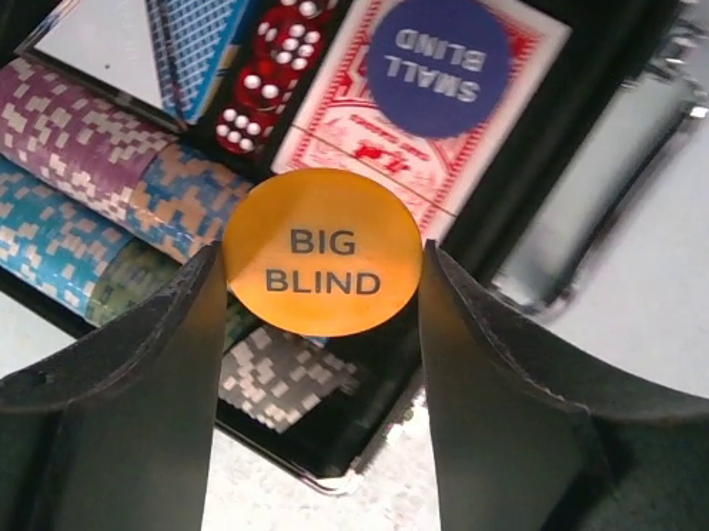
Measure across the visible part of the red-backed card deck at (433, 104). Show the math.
Physical size ≈ 6.6 cm
Endpoints: (329, 50), (502, 141)
Size in pixels = √((502 - 329)² + (141 - 50)²) = 195 px
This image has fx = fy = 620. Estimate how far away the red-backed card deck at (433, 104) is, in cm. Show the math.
Depth = focal length · physical size / size in pixels = 620 · 6.6 / 195 = 21.0 cm
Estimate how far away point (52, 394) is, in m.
0.064
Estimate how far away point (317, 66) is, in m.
0.213
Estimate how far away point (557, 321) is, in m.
0.238
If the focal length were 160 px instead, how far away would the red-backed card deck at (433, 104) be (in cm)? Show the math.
Depth = focal length · physical size / size in pixels = 160 · 6.6 / 195 = 5.4 cm
